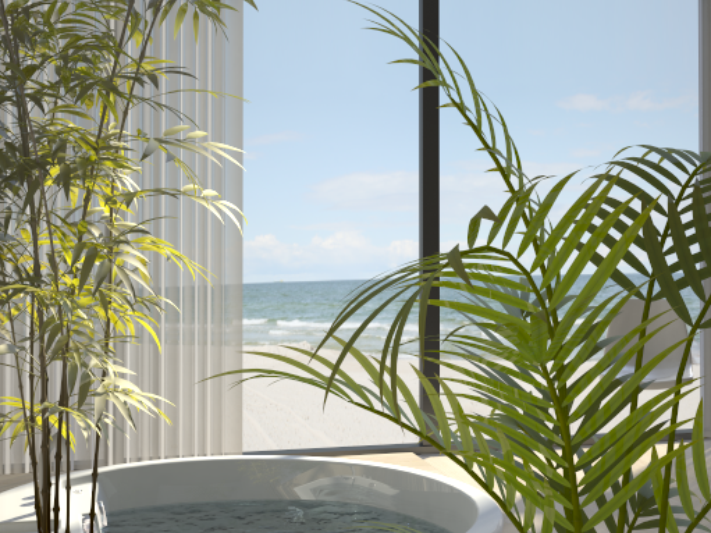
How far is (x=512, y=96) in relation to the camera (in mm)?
15751

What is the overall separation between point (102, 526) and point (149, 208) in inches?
54.7

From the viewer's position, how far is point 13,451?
15.9 feet

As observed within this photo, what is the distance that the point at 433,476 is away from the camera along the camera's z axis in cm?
420

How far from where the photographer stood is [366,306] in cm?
1577

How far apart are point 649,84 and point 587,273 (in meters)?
2.56

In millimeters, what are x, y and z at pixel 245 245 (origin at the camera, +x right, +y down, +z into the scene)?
(-1379, -268, 15498)

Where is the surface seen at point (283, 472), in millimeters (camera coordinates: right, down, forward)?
(-260, 737, 4492)

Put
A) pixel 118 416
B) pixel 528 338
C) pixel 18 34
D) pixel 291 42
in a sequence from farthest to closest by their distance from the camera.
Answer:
1. pixel 291 42
2. pixel 118 416
3. pixel 18 34
4. pixel 528 338

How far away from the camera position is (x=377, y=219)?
1574 centimetres

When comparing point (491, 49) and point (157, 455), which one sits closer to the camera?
point (157, 455)

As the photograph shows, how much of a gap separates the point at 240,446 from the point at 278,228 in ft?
34.9

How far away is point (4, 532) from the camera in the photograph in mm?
3612

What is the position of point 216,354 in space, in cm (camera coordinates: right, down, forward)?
(-56, 35, 502)

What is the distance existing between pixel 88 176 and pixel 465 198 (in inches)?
535

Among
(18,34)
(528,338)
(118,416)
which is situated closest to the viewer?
(528,338)

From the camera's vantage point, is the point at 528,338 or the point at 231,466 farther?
the point at 231,466

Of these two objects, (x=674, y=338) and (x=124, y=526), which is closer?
(x=124, y=526)

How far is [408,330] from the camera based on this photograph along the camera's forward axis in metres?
15.8

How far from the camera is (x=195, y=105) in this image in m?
4.92

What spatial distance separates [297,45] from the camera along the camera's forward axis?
15488 mm

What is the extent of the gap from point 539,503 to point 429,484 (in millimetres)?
2742

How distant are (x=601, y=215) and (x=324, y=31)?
14172mm
